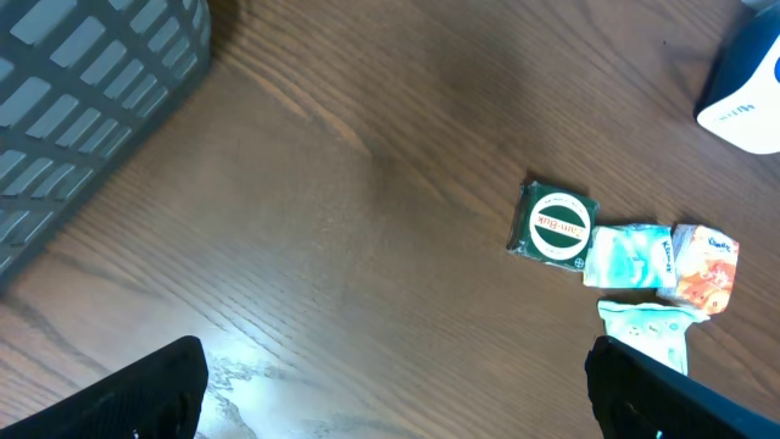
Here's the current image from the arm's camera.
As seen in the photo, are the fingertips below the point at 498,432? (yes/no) No
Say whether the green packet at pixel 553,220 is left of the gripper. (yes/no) No
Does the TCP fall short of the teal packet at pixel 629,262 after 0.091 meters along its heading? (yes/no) Yes
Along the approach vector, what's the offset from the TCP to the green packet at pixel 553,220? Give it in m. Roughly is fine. 0.23 meters
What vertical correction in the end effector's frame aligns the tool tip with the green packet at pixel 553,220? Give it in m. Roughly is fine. Down: 0.07 meters
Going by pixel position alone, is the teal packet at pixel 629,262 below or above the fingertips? Above
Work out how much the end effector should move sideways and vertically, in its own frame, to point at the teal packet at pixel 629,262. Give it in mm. Right: 200 millimeters, down: 106 millimeters
